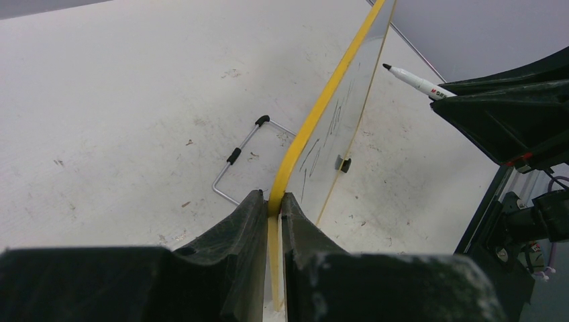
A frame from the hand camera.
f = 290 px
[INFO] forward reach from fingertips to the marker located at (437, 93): 11.9 cm
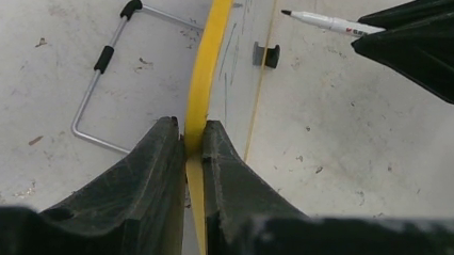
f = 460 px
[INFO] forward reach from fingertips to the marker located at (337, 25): 15.0 cm
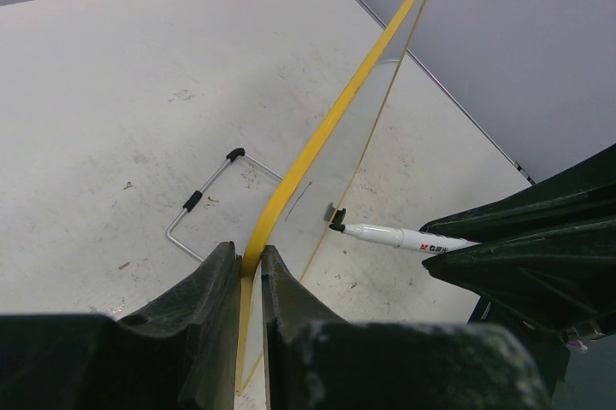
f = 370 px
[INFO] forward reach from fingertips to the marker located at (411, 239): 2.0 cm
